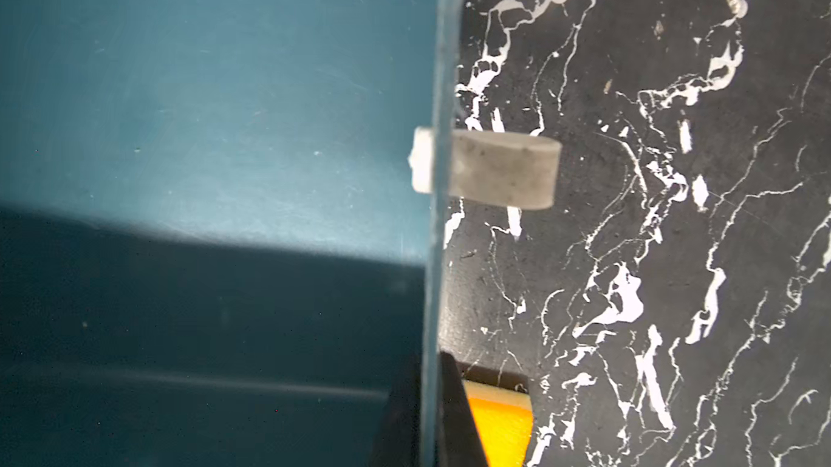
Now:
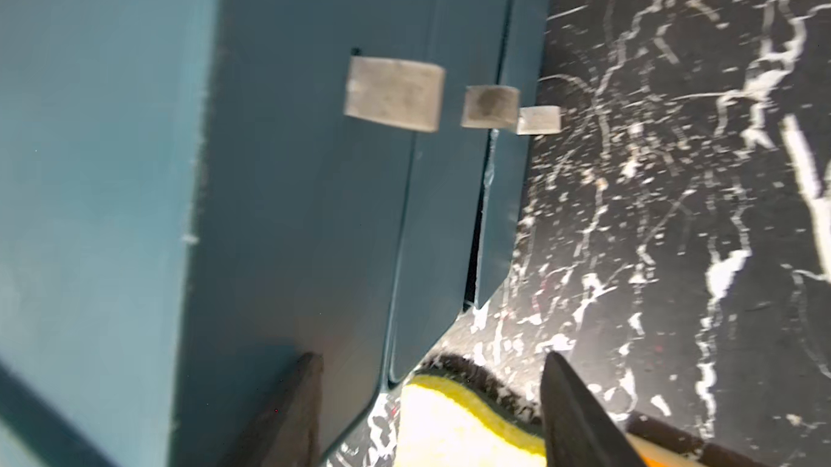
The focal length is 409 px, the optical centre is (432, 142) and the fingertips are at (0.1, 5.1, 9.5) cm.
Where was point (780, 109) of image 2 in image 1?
[490, 103]
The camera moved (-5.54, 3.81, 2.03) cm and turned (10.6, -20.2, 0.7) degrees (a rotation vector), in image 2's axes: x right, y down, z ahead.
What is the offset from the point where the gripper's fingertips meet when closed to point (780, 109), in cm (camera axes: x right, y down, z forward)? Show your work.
Same point in image 1: (490, 103)
Lens distortion: small
Without the rotation = (490, 103) rotated by (-10.6, 20.2, -0.7) degrees = (652, 178)
Disparity in x = 652 - 780 = -128 px
Pixels from centre = 652 - 432 = 220 px
Depth = (focal length * move right - pixels from centre * move ahead) / disparity = (409 * (-5.54) - 220 * 2.03) / (-128) = (-2265.86 - 446.6) / (-128) = -2712.46 / (-128) = 21.2 cm
Right of the camera = (x - centre x) * depth / focal length = (780 - 432) * 21.2 / 409 = 18.0 cm
Down from the camera = (y - centre y) * depth / focal length = (109 - 142) * 21.2 / 409 = -1.7 cm
Offset = (right, down, depth) - fingertips = (18.0, -1.7, 21.2) - (0.1, 5.1, 9.5) = (17.9, -6.8, 11.7) cm
Between the fingers? no
